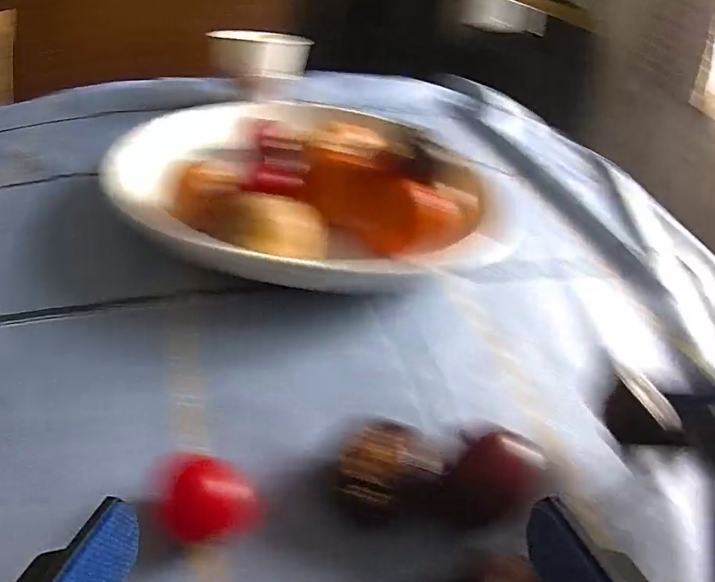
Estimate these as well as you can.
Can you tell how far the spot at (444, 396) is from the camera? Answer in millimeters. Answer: About 213mm
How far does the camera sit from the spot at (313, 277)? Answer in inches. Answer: About 8.6in
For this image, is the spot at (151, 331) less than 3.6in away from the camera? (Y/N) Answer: N
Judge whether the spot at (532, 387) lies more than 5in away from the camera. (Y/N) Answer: Y
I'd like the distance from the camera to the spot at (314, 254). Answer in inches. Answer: About 9.5in
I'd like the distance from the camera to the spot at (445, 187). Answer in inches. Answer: About 10.7in
